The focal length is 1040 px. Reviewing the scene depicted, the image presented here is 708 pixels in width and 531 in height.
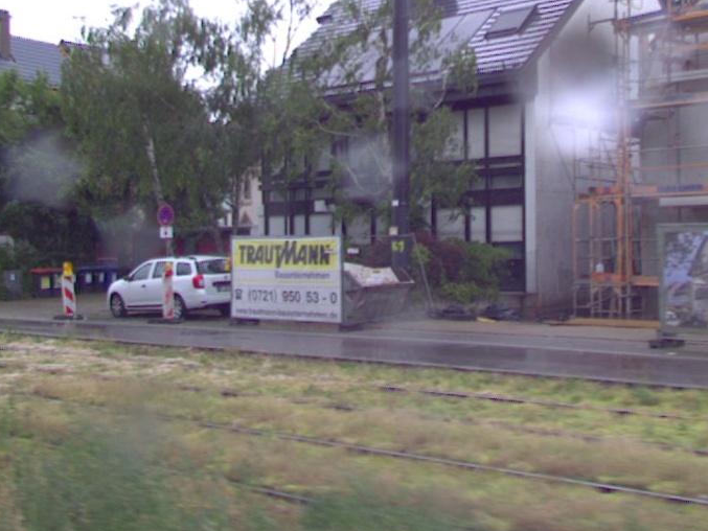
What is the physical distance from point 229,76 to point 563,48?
10.2 meters

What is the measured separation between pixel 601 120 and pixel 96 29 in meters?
15.2

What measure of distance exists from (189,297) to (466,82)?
8.75 m

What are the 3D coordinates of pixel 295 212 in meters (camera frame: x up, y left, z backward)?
(1.72, 1.93, -35.15)

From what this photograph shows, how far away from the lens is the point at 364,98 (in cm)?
2863

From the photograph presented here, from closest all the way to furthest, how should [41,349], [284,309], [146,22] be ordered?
[41,349]
[284,309]
[146,22]

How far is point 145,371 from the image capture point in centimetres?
1435

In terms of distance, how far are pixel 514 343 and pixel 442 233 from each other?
12337mm

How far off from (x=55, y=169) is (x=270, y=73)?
1291 centimetres

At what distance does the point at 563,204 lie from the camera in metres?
29.4

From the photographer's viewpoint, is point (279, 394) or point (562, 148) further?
point (562, 148)

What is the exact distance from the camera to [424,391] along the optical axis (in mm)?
11606

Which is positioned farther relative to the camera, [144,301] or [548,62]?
[548,62]

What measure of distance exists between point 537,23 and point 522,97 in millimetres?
2705

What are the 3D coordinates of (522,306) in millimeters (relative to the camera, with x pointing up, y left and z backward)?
(-1086, -4529, -27815)

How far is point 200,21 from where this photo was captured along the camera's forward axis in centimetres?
2933

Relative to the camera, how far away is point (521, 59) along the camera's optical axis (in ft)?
92.7

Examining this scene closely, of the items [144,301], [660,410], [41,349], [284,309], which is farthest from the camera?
[144,301]

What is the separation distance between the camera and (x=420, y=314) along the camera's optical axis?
24.6 m

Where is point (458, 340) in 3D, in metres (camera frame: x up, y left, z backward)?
(-1.34, -1.97, -19.42)

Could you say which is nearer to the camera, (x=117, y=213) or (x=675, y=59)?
(x=675, y=59)

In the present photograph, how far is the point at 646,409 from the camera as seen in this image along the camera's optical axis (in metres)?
10.1

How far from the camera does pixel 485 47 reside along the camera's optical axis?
30.1m
